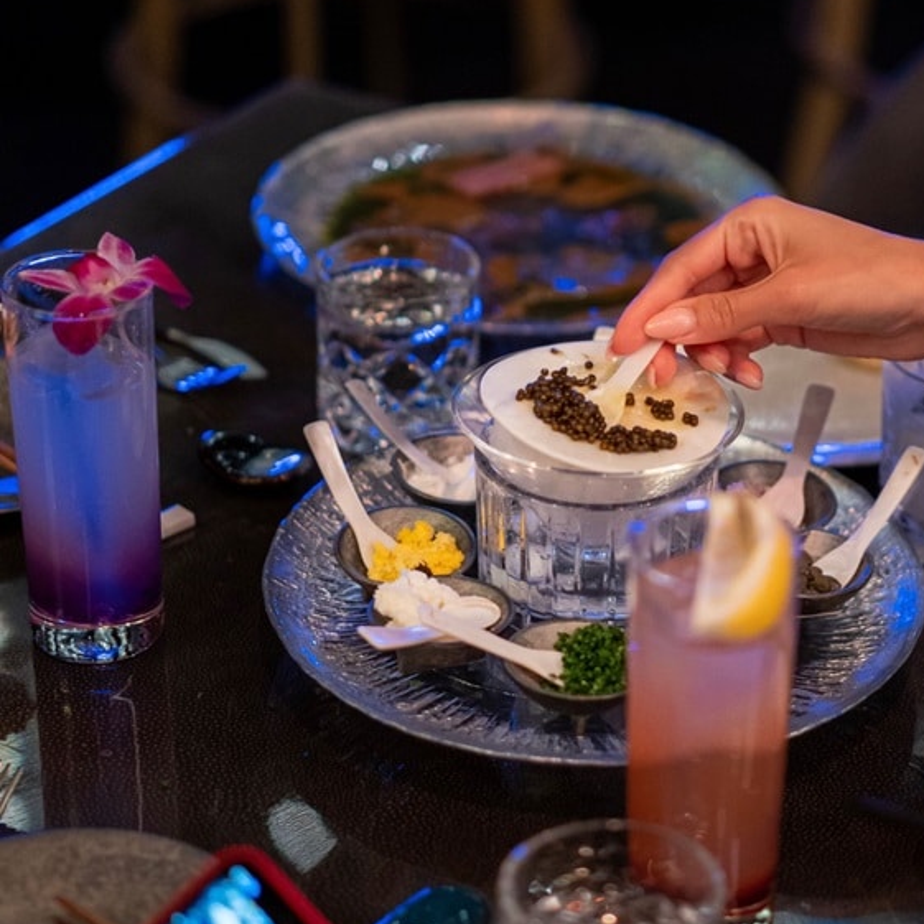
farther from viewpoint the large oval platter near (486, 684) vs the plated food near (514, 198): plated food
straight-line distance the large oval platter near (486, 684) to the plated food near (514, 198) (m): 0.54
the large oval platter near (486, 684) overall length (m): 0.26
